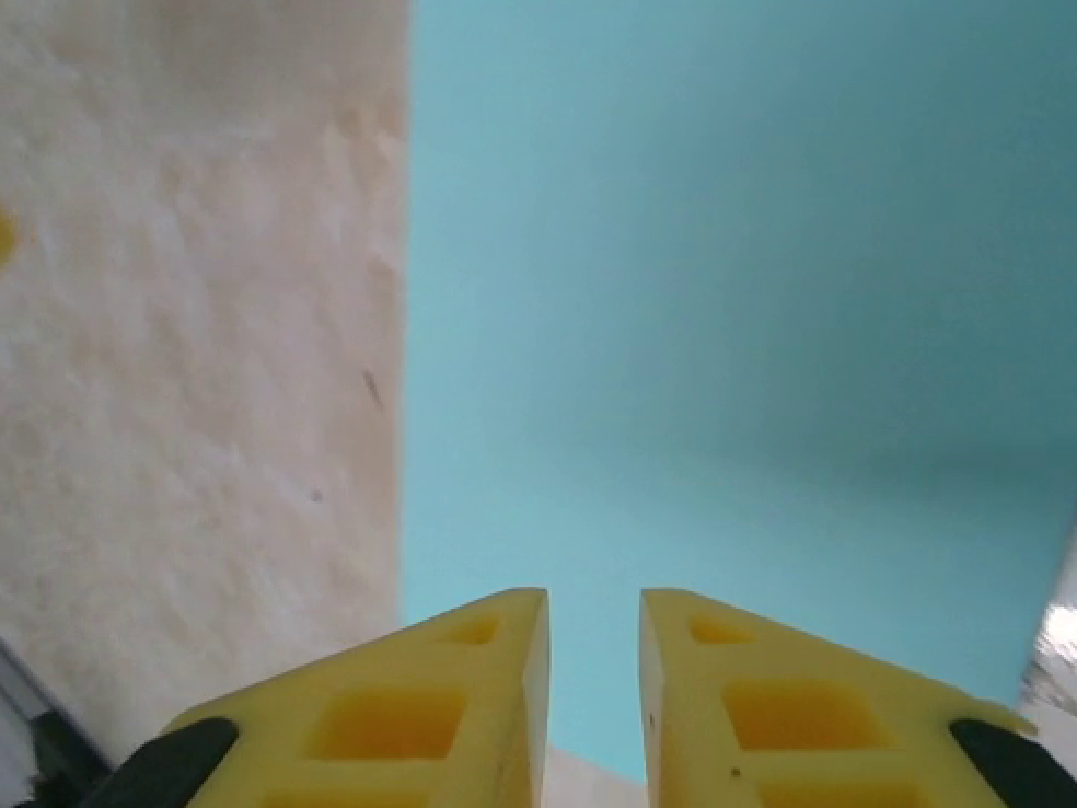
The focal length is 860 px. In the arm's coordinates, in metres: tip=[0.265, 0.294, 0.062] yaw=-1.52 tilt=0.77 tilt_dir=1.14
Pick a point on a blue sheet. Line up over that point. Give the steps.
Blue sheet: at (817, 73)
Spot straight below the gripper: (817, 498)
Offset right in the picture: about -0.001 m
Offset up in the picture: about 0.064 m
Picture right, in the arm's axes = (cos(yaw), sin(yaw)) = (cos(-1.52), sin(-1.52)) = (0.051, -0.999)
Picture up, in the arm's axes = (-sin(yaw), cos(yaw)) = (0.999, 0.051)
Move = offset right * picture right + offset up * picture up = -0.001 * (0.051, -0.999) + 0.064 * (0.999, 0.051) = (0.064, 0.004) m
New position = tip + move = (0.265, 0.294) + (0.064, 0.004) = (0.329, 0.298) m
Length of the move = sqrt(0.064^2 + 0.004^2) = 0.064 m
Already lined up (within 0.02 m)? 0.064 >= 0.02, so no
